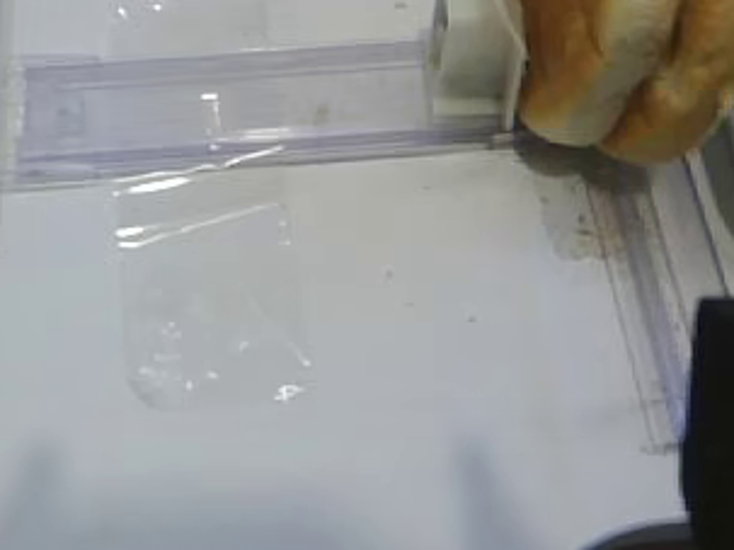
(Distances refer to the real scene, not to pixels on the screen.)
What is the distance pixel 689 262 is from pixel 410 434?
0.279ft

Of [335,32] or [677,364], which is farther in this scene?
[335,32]

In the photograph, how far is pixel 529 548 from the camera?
27.6cm

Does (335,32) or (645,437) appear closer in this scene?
(645,437)

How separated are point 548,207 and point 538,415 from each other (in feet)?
0.185

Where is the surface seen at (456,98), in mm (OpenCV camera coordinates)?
(24, -47, 316)

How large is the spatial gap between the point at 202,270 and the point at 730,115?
144mm

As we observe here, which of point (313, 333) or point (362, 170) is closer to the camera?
point (313, 333)

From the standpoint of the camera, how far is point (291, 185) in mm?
313

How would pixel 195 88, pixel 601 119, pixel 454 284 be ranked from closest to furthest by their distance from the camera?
pixel 601 119, pixel 454 284, pixel 195 88

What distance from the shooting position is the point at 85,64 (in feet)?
1.066

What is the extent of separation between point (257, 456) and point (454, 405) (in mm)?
48

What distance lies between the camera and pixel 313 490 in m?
0.278

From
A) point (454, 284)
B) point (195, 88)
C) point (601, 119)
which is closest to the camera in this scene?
point (601, 119)

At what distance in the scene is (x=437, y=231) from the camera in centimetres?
30.9

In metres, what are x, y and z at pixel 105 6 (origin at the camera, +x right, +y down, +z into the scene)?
(-0.076, -0.077, 0.334)

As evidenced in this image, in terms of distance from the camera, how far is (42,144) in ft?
1.027

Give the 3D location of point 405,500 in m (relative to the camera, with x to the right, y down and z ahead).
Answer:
(0.008, 0.050, 0.279)

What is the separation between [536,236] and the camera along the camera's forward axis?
0.310 m

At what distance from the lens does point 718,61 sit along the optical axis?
252 mm

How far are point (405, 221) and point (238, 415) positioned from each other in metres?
0.066

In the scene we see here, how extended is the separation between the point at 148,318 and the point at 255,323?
0.086 ft

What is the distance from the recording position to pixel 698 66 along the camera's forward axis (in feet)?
0.836
